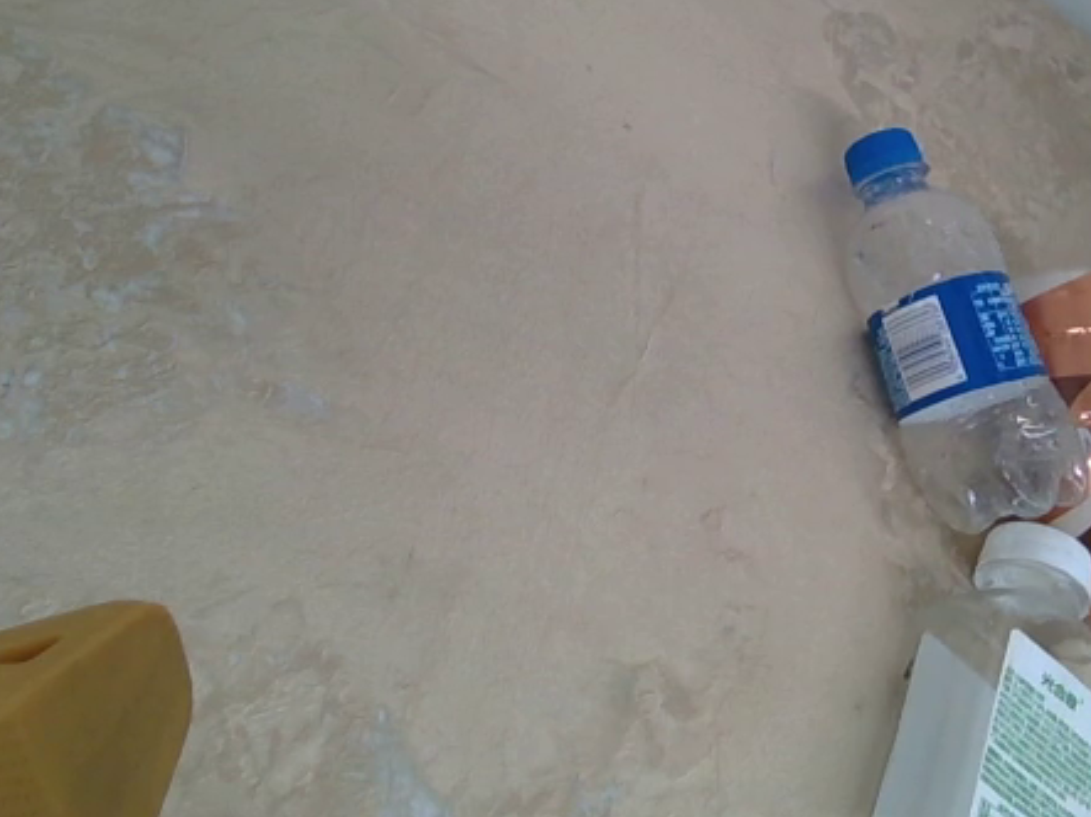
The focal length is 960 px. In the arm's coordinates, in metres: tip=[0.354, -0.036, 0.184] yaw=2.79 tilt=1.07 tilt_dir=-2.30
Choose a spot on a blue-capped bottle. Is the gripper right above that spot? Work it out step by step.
Blue-capped bottle: at (944, 348)
Spot straight below the gripper: (228, 724)
Error right in the picture ≈ 0.209 m
Error up in the picture ≈ 0.131 m
Picture right, in the arm's axes = (cos(yaw), sin(yaw)) = (cos(2.79), sin(2.79)) = (-0.939, 0.344)
Picture up, in the arm's axes = (-sin(yaw), cos(yaw)) = (-0.344, -0.939)
Move = error right · picture right + error up · picture up = 0.209 · (-0.939, 0.344) + 0.131 · (-0.344, -0.939) = (-0.241, -0.051) m
New position = tip + move = (0.354, -0.036) + (-0.241, -0.051) = (0.113, -0.087) m
Distance to move = √((-0.241)² + (-0.051)²) = 0.246 m
Lined up (within 0.02 m)? 0.246 ≥ 0.02, so no
